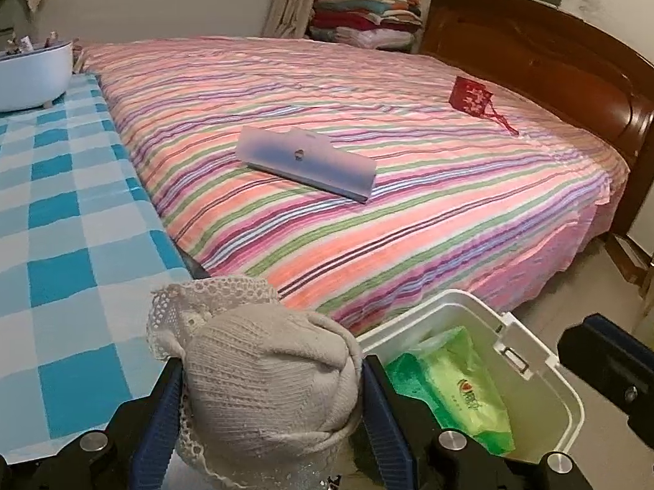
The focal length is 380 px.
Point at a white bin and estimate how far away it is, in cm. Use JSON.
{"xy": [566, 394], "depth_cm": 22.9}
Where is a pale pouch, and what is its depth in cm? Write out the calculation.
Pixel: (305, 164)
Edge pixels: (239, 136), (374, 179)
Apparent size = sqrt((374 - 239)^2 + (179 - 136)^2) = 142 px
Actual size ≈ 15.1 cm
Depth = focal length * actual size / apparent size = 380 * 15.1 / 142 = 40.4 cm
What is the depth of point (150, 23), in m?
2.140
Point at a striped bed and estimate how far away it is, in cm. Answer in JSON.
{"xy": [392, 251], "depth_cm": 36.0}
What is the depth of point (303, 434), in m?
0.099
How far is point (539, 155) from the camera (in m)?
0.756
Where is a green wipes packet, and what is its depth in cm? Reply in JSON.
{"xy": [467, 382], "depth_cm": 29.6}
